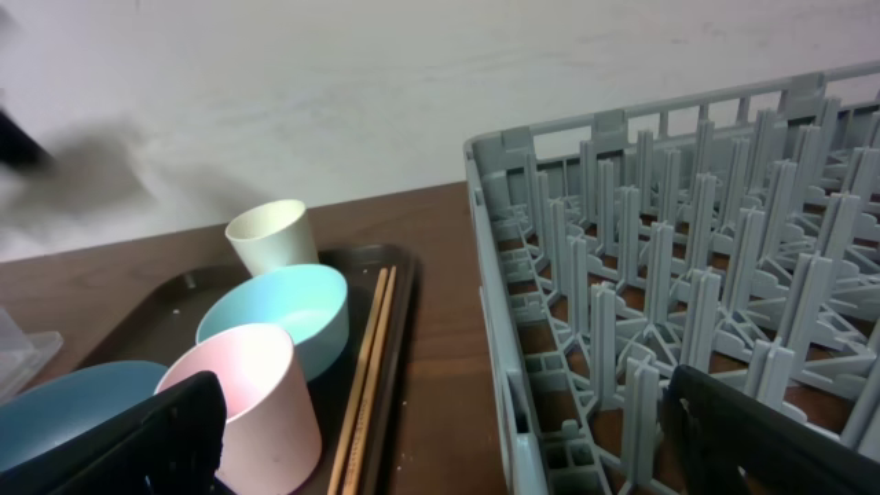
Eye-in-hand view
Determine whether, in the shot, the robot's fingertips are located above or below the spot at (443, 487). In the shot, the robot's fingertips are above the spot at (443, 487).
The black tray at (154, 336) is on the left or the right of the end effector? I'm going with left.
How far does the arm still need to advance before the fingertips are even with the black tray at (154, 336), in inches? Around 11.2 inches forward.
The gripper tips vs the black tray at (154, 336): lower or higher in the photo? The gripper tips are lower in the photo.
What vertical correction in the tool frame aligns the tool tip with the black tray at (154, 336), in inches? Move the gripper 7.5 inches down.
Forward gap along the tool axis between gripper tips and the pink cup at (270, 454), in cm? 9.1 centimeters or so.
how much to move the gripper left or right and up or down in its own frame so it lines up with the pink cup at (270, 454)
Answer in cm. It's 8.6 centimeters to the left and 12.1 centimeters down.
